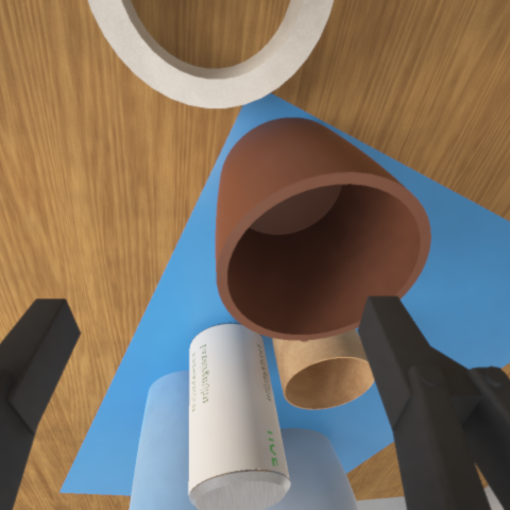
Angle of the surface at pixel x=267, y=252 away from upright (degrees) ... 6 degrees
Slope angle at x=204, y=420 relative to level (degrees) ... 90 degrees
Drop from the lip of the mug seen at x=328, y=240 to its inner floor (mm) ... 83mm
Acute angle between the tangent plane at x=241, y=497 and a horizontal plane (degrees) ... 0 degrees
